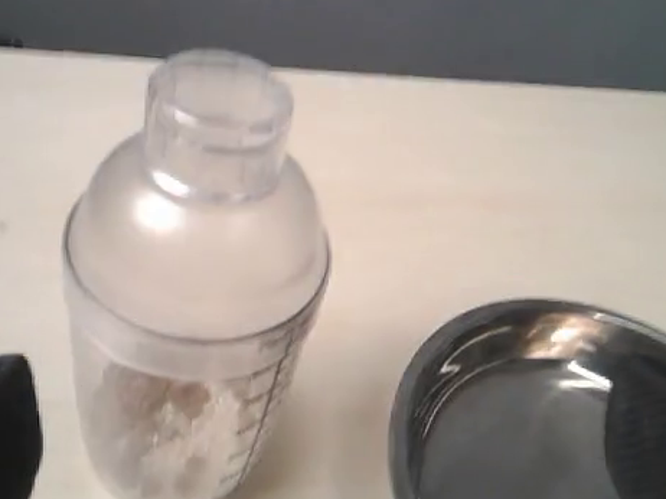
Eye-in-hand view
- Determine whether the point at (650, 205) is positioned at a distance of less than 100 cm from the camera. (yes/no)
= Yes
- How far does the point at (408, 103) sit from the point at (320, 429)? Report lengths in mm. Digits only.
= 327
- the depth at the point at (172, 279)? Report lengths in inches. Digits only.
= 7.7
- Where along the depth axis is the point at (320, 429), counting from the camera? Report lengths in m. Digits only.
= 0.365
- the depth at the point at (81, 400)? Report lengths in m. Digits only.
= 0.261
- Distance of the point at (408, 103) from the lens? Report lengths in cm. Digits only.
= 60.0
